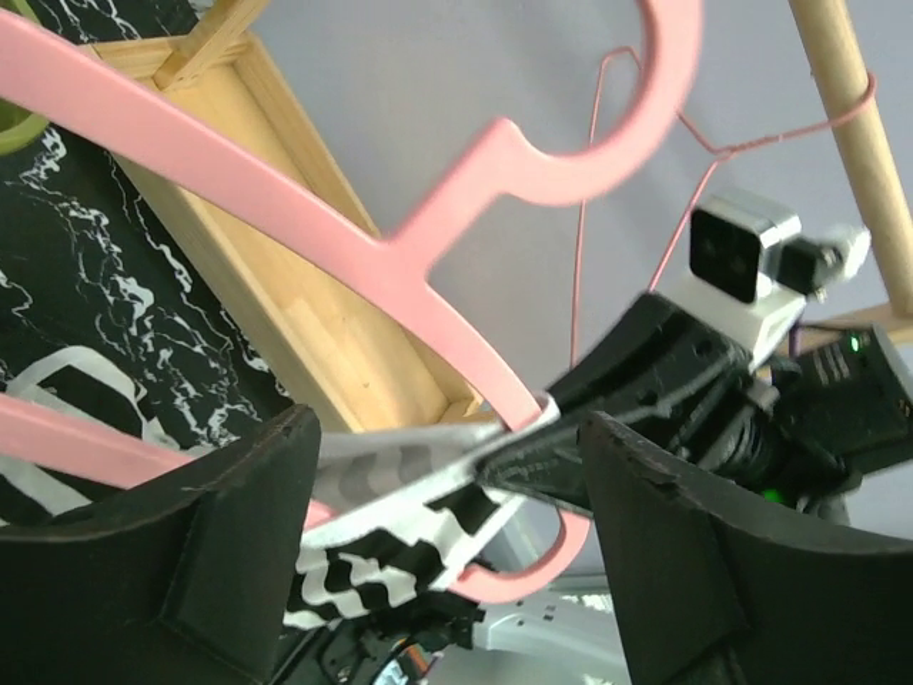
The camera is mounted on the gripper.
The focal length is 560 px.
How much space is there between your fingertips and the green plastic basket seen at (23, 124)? 0.344 metres
